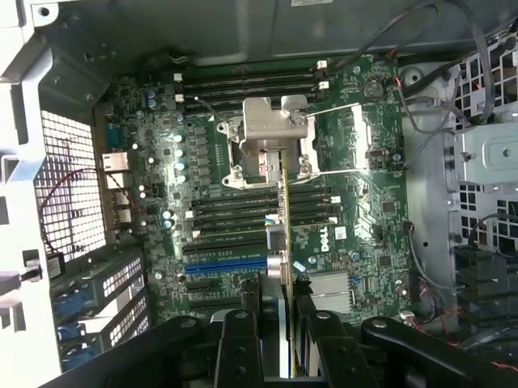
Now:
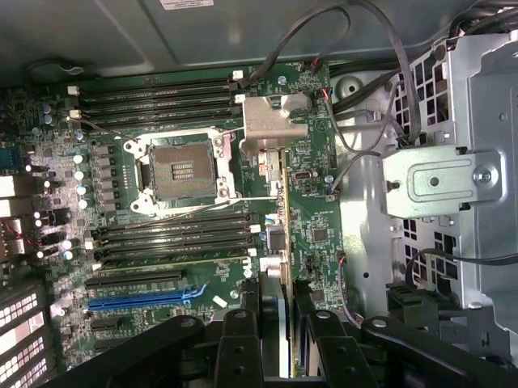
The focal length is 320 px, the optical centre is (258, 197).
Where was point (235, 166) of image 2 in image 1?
[317, 145]
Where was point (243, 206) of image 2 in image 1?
[321, 181]
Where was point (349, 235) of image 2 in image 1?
[412, 208]
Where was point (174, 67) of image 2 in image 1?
[264, 57]
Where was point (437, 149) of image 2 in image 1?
[509, 126]
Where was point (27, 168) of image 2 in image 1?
[134, 146]
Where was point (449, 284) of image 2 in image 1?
[513, 244]
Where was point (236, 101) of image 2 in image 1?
[321, 87]
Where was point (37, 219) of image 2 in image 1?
[141, 191]
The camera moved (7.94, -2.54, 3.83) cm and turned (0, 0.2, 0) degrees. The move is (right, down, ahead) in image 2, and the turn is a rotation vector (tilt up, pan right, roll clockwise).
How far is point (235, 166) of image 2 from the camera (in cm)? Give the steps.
In image 1: (317, 145)
Lens distortion: small
Corrected for the turn = (317, 145) rotated by (0, -0.2, 0) degrees = (316, 145)
Disparity in x = 316 − 235 = 81 px
Pixels from centre = 316 − 258 = 58 px
Depth = (focal length × move right − pixels from centre × move ahead) / disparity = (320 × 7.94 − 58 × 3.83) / 81 = (2540.8 − 222.14) / 81 = 2318.66 / 81 = 28.6 cm
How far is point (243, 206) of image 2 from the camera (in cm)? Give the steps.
In image 1: (321, 181)
Lens distortion: small
Corrected for the turn = (321, 181) rotated by (0, -0.2, 0) degrees = (320, 181)
Disparity in x = 320 − 243 = 77 px
Pixels from centre = 320 − 258 = 62 px
Depth = (focal length × move right − pixels from centre × move ahead) / disparity = (320 × 7.94 − 62 × 3.83) / 77 = (2540.8 − 237.46) / 77 = 2303.34 / 77 = 29.9 cm
